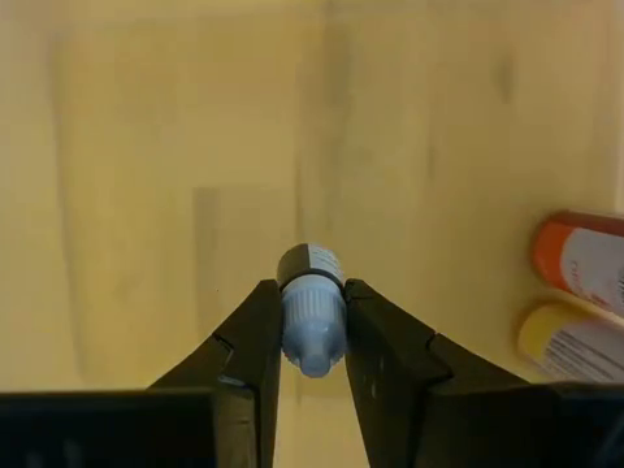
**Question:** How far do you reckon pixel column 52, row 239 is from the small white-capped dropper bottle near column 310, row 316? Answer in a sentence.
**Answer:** Between pixel column 52, row 239 and the small white-capped dropper bottle near column 310, row 316, the distance is 5.7 in.

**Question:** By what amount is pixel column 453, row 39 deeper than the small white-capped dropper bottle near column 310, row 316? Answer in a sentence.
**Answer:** The depth of pixel column 453, row 39 minus the depth of the small white-capped dropper bottle near column 310, row 316 comes out to 3.2 in.

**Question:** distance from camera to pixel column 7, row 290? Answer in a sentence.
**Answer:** From the viewpoint of this photo, pixel column 7, row 290 is 7.2 in away.

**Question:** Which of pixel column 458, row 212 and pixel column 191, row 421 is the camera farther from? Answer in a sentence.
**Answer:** Of pixel column 458, row 212 and pixel column 191, row 421, the one sitting further away is pixel column 458, row 212.

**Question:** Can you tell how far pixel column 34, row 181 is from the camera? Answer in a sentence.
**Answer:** Measured from the camera, pixel column 34, row 181 is 6.9 in away.

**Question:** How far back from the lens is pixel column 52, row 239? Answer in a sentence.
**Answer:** The distance between the lens and pixel column 52, row 239 is 7.1 in.

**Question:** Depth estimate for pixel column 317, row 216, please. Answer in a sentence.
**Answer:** The distance from the camera to pixel column 317, row 216 is 7.2 in.

